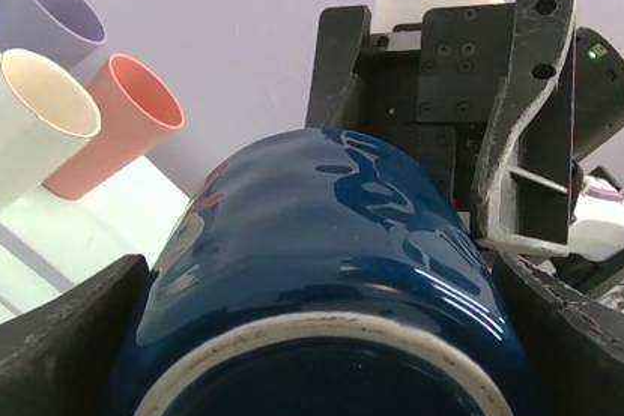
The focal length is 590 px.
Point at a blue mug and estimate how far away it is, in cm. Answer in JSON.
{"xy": [322, 388], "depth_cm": 9.4}
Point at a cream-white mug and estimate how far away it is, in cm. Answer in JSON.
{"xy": [29, 116], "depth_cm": 39.2}
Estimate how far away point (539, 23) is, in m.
0.218
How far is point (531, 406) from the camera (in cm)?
9.8
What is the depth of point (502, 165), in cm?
18.7
